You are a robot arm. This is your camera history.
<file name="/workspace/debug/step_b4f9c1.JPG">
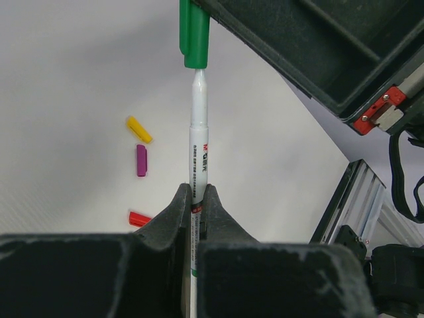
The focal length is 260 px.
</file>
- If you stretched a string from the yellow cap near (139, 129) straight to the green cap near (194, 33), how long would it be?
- 253 millimeters.
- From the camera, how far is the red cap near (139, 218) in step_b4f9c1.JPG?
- 312 millimeters.
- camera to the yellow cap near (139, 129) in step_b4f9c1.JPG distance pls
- 349 millimeters.
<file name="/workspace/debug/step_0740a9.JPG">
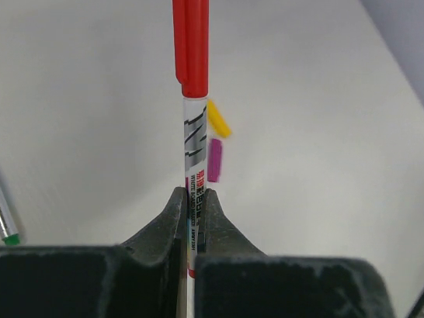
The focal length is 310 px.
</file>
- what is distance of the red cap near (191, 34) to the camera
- 107 millimeters.
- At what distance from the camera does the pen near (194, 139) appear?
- 127 millimeters.
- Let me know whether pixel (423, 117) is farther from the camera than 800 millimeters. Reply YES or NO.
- NO.
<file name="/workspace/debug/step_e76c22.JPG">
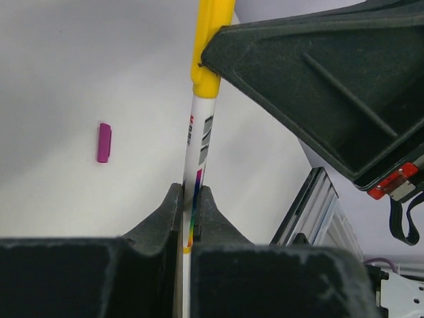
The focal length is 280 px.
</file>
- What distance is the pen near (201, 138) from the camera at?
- 121 millimeters.
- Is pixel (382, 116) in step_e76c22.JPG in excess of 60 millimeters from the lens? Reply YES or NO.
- YES.
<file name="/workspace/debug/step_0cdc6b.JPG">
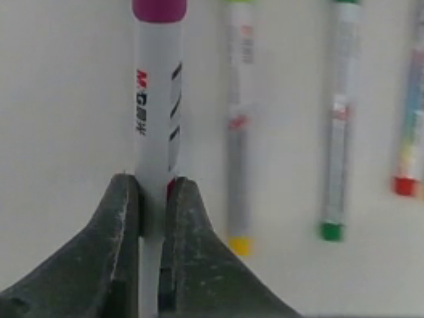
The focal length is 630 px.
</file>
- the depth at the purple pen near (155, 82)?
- 127 millimeters.
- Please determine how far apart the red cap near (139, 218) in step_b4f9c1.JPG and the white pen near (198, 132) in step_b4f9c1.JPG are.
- 218 millimeters.
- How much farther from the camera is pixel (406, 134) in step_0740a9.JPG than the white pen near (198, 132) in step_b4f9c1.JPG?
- 319 millimeters.
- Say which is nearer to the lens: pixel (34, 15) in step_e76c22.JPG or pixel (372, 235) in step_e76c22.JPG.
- Pixel (34, 15) in step_e76c22.JPG.
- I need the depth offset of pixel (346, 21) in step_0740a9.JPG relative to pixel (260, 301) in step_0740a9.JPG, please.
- 415 millimeters.
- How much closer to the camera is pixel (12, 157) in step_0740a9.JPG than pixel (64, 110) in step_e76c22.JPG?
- 47 millimeters.
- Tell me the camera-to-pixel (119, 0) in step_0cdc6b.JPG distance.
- 237 millimeters.
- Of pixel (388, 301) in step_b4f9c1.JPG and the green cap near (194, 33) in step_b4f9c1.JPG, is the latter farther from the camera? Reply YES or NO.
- NO.
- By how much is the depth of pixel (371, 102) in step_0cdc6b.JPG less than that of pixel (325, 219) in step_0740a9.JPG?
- 68 millimeters.
